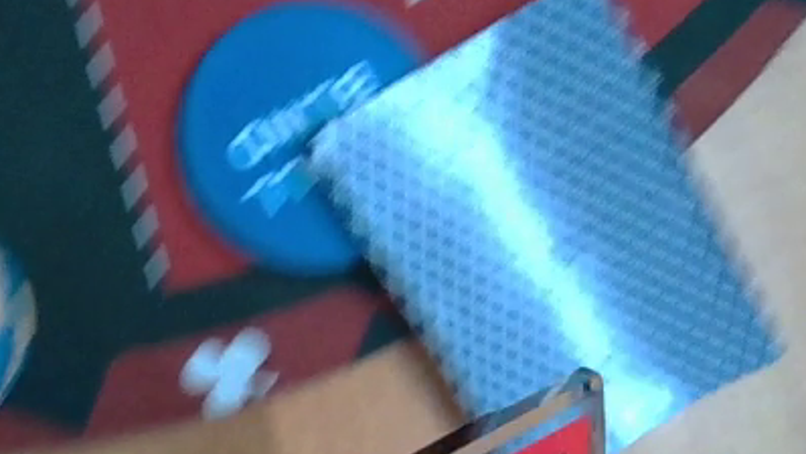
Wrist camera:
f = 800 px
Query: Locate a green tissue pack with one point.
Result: This photo doesn't show any green tissue pack.
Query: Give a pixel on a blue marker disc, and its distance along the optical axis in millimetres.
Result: column 270, row 134, 144 mm
